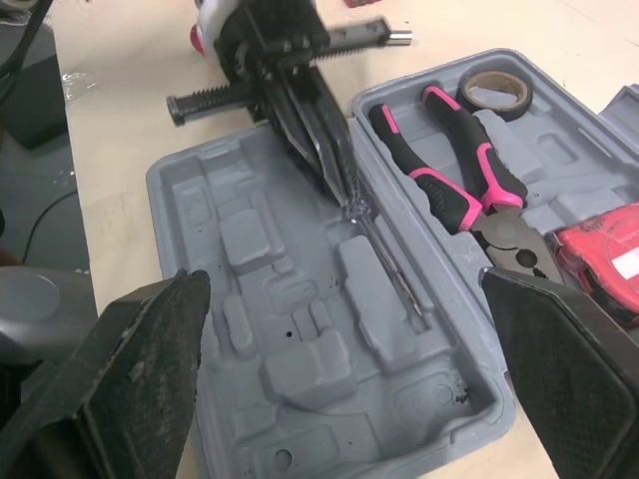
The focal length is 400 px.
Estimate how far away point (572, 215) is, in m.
0.188
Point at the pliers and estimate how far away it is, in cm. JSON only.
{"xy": [515, 246], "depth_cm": 17.9}
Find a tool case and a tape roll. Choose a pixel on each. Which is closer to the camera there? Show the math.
Tool case: at (326, 381), depth: about 15.7 cm
Tape roll: at (495, 90), depth: about 24.5 cm
Comparison: 15.7 < 24.5
Answer: tool case
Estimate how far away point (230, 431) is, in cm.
15.6
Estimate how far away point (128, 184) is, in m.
0.249
